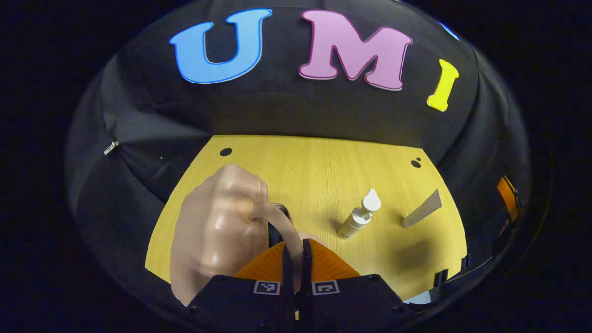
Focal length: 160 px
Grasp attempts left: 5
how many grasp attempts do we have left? There are 5 grasp attempts left.
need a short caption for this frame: Gripper over a wooden table
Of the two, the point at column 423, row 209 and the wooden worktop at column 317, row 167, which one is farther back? wooden worktop
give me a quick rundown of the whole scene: A fisheye view shows a gripper with orange fingers over a light wooden table, with a large beige, hand-like shape on the left. A pump bottle and a pale angled object stand on the right side of the table. Behind it, a dark backdrop carries big blue, pink and yellow letters spelling UMI.
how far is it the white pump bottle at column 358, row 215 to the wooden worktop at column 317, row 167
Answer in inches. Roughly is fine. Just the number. 12
